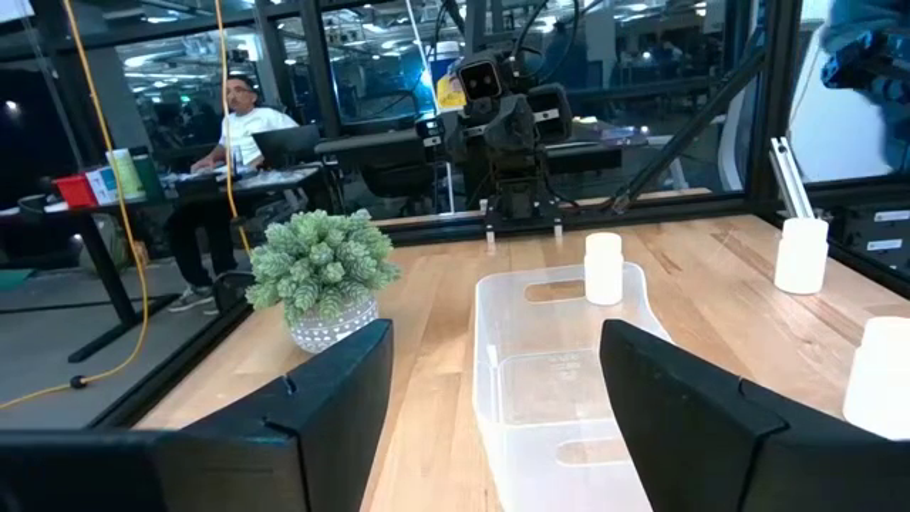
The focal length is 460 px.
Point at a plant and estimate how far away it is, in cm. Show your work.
Pixel: (320, 265)
Endpoints: (254, 276), (389, 252)
Size in the image = sqrt((389 - 254)^2 + (276 - 252)^2) = 137 px
Physical size: about 13.0 cm
Depth = focal length * physical size / size in the image = 460 * 13.0 / 137 = 43.6 cm
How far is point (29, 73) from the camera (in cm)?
329.9
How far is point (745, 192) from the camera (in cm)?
73.3
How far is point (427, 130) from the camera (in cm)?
57.7
